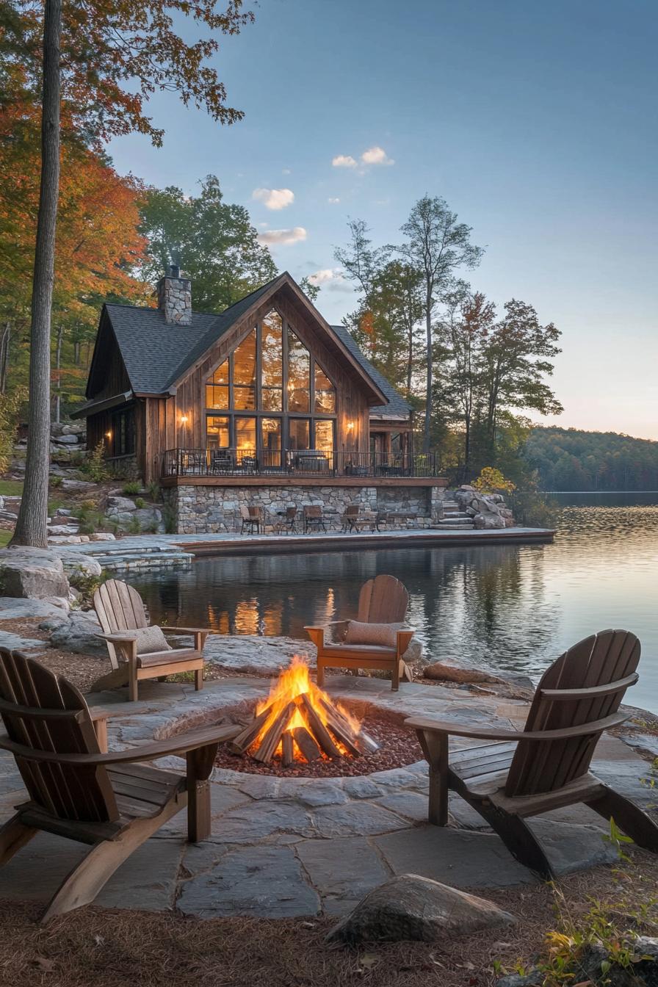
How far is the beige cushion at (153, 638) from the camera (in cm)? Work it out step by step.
Edge pixels: (136, 653), (170, 645)
Physical size ≈ 27.2 cm
Apparent size = √((170 - 136)² + (653 - 645)²) = 35 px
Focal length ≈ 670 px
Distance from the camera = focal length · physical size / apparent size = 670 · 27.2 / 35 = 520.7 cm
